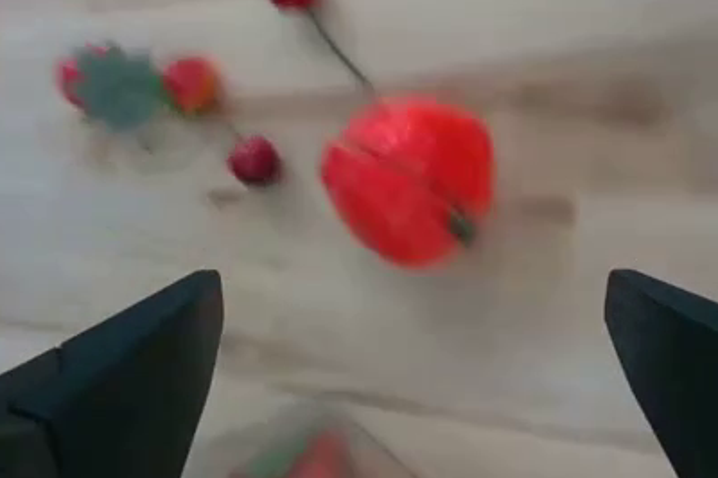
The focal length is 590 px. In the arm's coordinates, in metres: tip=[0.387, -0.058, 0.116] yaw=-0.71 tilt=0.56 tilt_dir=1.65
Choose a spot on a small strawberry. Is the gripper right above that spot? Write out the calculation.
Small strawberry: pixel (194, 85)
Going straight down, the gripper lands at: (536, 249)
Gap right in the image ≈ -0.146 m
Gap up in the image ≈ 0.070 m
Image right, in the arm's axes = (cos(yaw), sin(yaw)) = (cos(-0.71), sin(-0.71)) = (0.758, -0.652)
Image up, in the arm's axes = (-sin(yaw), cos(yaw)) = (0.652, 0.758)
Move = gap right * image right + gap up * image up = -0.146 * (0.758, -0.652) + 0.070 * (0.652, 0.758) = (-0.065, 0.148) m
Goal = tip + move = (0.387, -0.058) + (-0.065, 0.148) = (0.322, 0.090) m
Length of the move = sqrt((-0.065)^2 + 0.148^2) = 0.162 m
Lined up (within 0.02 m)? 0.162 >= 0.02, so no
